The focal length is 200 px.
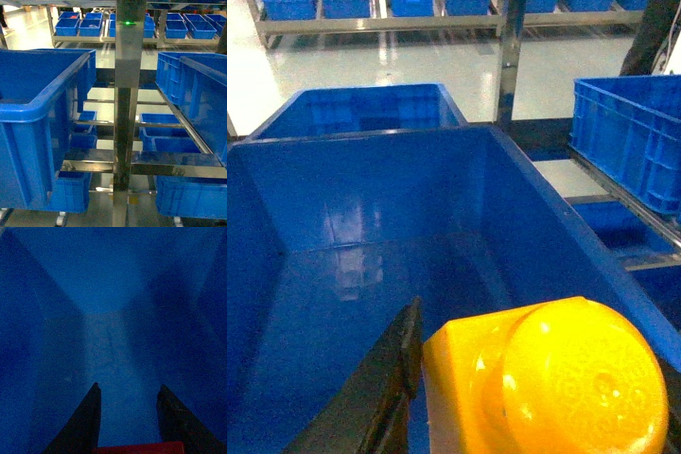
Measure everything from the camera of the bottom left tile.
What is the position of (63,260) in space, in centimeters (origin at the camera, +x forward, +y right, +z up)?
(32.2, -8.0, 12.8)

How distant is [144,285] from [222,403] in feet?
0.768

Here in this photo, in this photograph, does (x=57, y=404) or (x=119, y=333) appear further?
(x=119, y=333)

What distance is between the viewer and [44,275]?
0.333 m

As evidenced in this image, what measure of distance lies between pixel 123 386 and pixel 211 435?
0.751 feet

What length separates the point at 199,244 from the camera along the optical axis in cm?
34.0

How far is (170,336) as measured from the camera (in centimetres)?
35.9

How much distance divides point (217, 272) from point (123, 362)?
0.227 m

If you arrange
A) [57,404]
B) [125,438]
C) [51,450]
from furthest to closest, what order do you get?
[57,404] > [125,438] > [51,450]

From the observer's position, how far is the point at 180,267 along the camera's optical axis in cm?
36.4

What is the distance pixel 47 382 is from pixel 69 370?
1.45 inches

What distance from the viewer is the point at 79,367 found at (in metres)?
0.319

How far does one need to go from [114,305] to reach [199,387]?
212mm

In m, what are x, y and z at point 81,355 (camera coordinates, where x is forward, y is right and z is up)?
(0.335, -0.053, -0.026)

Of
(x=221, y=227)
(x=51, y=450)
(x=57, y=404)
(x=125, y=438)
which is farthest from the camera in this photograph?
(x=221, y=227)

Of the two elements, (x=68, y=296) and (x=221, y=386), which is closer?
(x=221, y=386)

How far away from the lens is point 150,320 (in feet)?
1.267

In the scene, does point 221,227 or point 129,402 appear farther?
point 221,227

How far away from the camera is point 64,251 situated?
313mm

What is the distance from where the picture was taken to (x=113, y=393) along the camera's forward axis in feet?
0.937

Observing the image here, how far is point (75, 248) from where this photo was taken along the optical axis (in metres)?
0.312

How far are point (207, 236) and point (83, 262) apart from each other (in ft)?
0.674

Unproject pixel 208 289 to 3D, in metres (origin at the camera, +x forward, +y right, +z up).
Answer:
(0.382, 0.177, 0.095)
